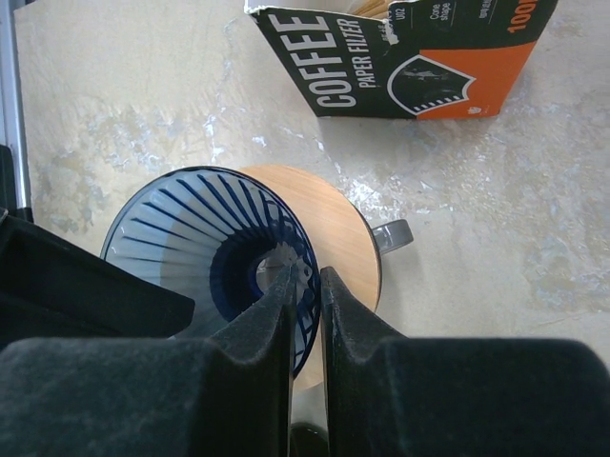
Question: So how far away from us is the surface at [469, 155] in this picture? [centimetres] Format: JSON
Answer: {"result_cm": 26.6}

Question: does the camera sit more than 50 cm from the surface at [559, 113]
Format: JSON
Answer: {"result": false}

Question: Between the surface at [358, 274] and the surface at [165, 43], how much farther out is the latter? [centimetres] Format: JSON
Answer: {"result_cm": 15.8}

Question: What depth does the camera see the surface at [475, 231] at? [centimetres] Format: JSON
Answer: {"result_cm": 26.0}

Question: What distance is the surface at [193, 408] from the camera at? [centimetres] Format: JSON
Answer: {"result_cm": 3.4}

